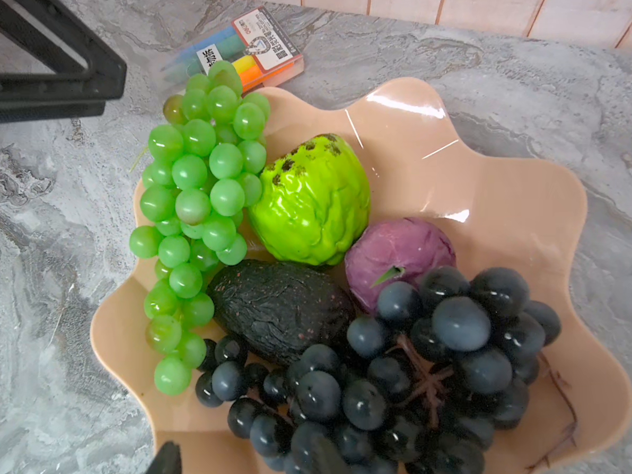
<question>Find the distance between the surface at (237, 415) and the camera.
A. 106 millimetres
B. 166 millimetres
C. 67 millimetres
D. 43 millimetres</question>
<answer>B. 166 millimetres</answer>
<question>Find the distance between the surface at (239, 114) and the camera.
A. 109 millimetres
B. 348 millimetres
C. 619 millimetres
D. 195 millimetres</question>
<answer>D. 195 millimetres</answer>
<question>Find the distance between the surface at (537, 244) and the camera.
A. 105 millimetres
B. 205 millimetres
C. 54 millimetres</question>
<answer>B. 205 millimetres</answer>
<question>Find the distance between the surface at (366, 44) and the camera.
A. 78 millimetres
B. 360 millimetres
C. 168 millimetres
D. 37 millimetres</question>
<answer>B. 360 millimetres</answer>
